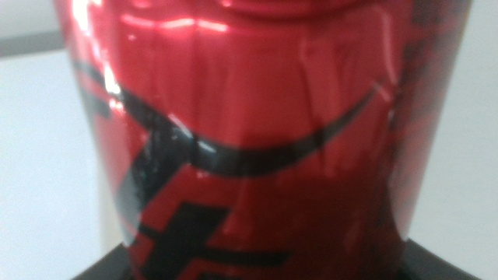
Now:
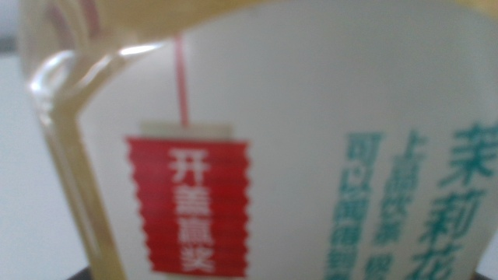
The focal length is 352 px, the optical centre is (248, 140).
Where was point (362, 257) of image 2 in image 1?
on the gripper
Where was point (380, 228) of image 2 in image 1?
on the gripper
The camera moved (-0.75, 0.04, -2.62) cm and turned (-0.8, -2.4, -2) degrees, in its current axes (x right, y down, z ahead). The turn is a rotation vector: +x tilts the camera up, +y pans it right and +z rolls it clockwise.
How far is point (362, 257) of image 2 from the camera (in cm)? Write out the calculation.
Match in image 1: it moves with the camera, so can't triangulate
Depth by eye ≈ 10.2 cm
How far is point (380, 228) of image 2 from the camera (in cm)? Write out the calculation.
Match in image 1: it moves with the camera, so can't triangulate
Depth by eye ≈ 9.6 cm
